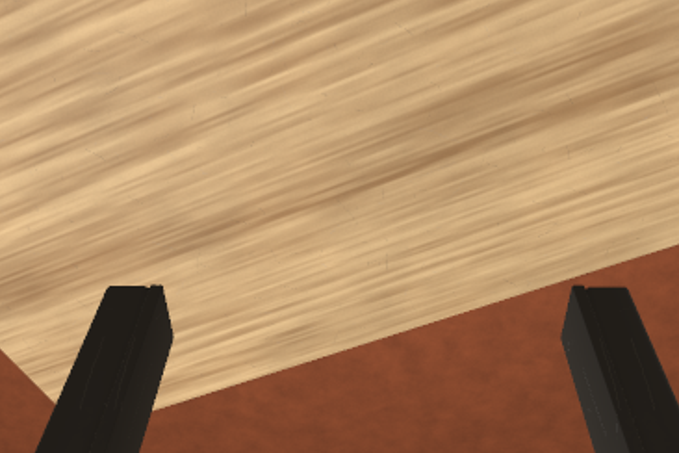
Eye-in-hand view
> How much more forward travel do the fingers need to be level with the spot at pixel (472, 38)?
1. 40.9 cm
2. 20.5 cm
2
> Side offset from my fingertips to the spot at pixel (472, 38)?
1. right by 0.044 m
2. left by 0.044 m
1
